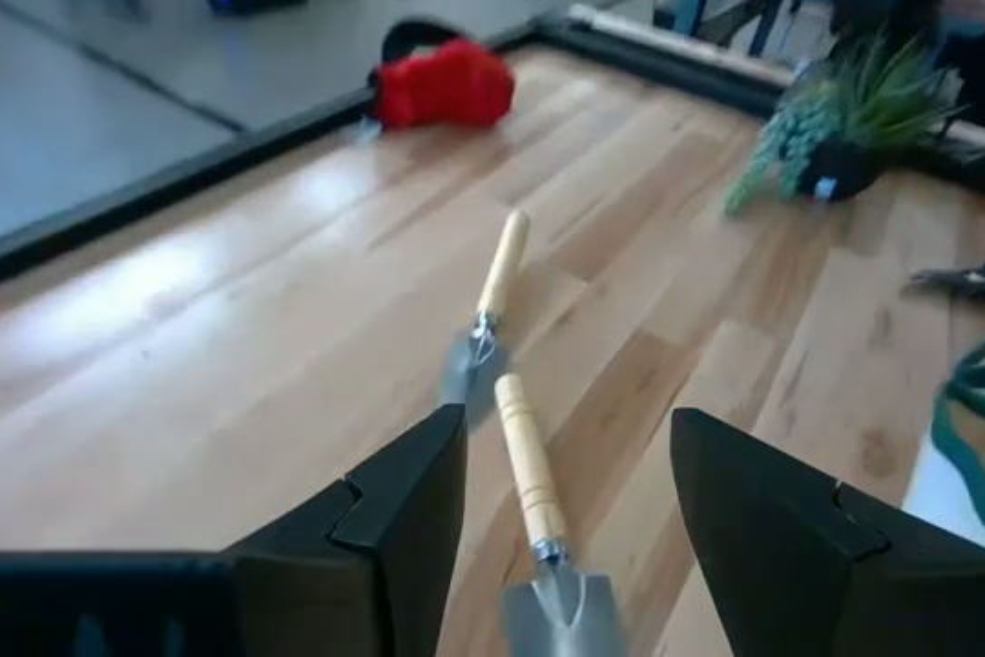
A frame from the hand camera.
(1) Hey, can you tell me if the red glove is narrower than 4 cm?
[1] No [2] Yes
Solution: [1] No
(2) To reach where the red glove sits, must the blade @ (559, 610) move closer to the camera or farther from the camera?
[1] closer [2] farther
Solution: [2] farther
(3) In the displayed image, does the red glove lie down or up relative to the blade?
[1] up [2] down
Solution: [1] up
